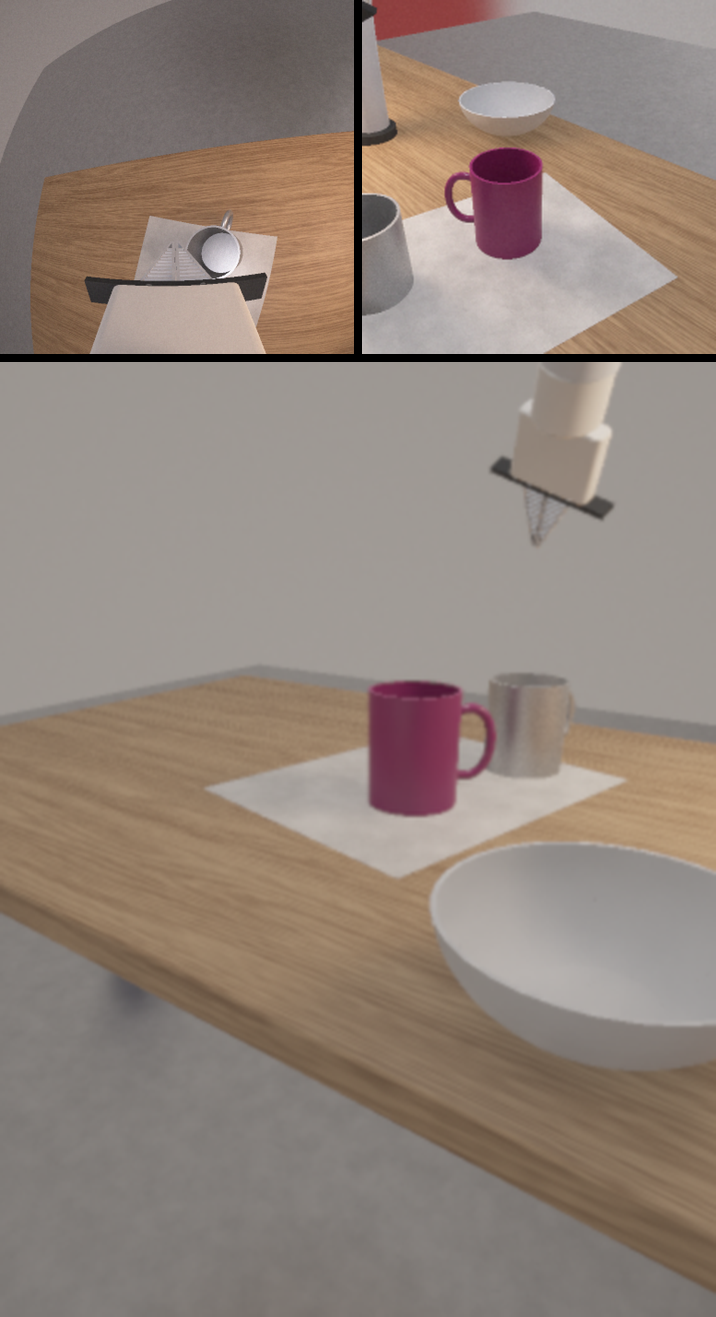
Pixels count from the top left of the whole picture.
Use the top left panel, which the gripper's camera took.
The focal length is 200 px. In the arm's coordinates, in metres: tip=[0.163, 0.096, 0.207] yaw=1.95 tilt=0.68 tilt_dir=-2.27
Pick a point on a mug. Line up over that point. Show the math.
Mug: at (217, 248)
Spot straight below the gripper: (217, 250)
Error right in the picture ≈ -0.001 m
Error up in the picture ≈ 0.005 m
Picture right, in the arm's axes = (cos(yaw), sin(yaw)) = (cos(1.95), sin(1.95)) = (-0.370, 0.929)
Picture up, in the arm's axes = (-sin(yaw), cos(yaw)) = (-0.929, -0.370)
Move = error right · picture right + error up · picture up = -0.001 · (-0.370, 0.929) + 0.005 · (-0.929, -0.370) = (-0.004, -0.003) m
Target = tip + move = (0.163, 0.096) + (-0.004, -0.003) = (0.159, 0.093) m
Length of the move = √((-0.004)² + (-0.003)²) = 0.005 m
Lined up before moving (within 0.02 m)? 0.005 < 0.02, so yes
